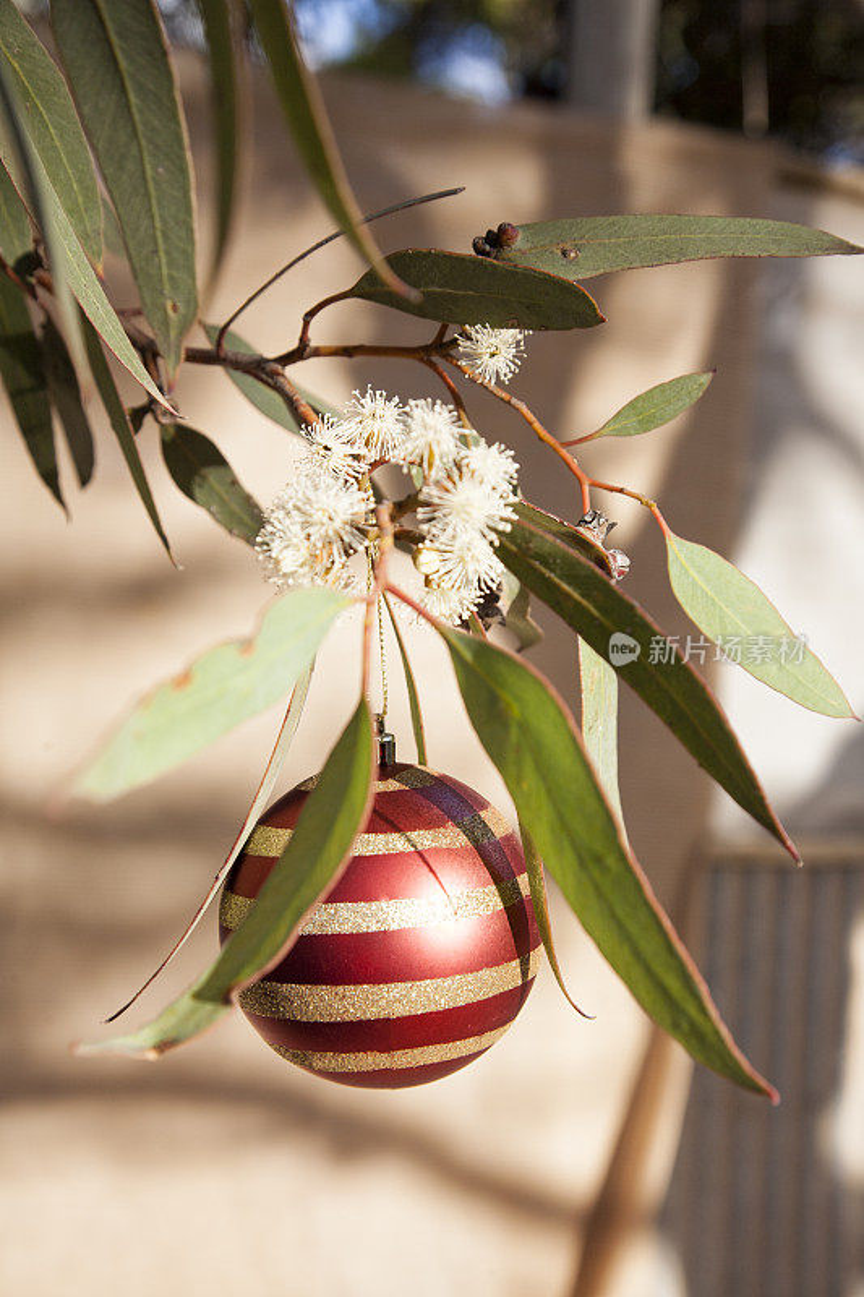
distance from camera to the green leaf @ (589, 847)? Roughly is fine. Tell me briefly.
It's 370 mm away.
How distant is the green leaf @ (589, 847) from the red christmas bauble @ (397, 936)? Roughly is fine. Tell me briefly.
Looks like 69 mm.
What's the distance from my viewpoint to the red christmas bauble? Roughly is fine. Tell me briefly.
Looks like 415 mm.
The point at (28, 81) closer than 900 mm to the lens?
Yes.
